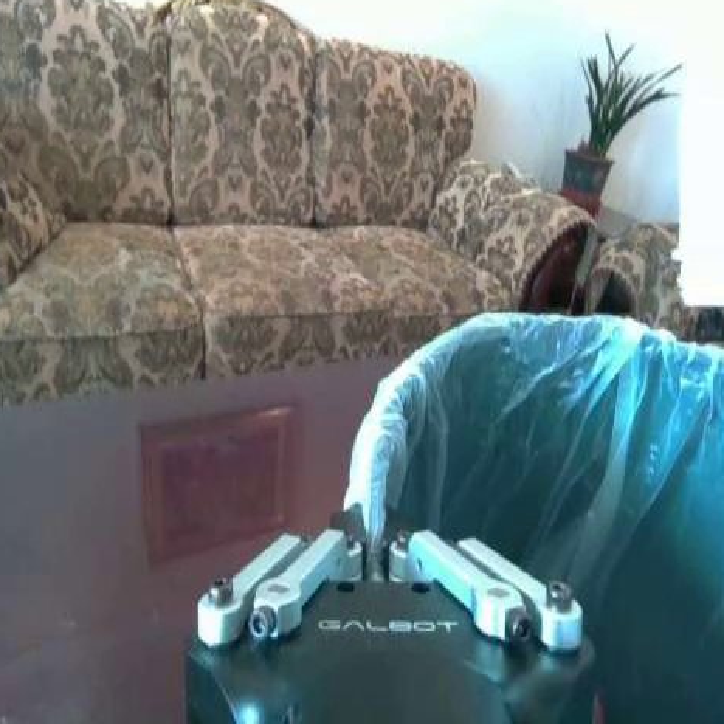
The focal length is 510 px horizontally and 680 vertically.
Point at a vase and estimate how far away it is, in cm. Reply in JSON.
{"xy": [585, 172], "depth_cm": 269.6}
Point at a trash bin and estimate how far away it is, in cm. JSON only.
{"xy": [613, 453], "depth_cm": 31.8}
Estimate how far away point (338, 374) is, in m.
1.063
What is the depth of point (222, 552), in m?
0.644
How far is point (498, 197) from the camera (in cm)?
191.9
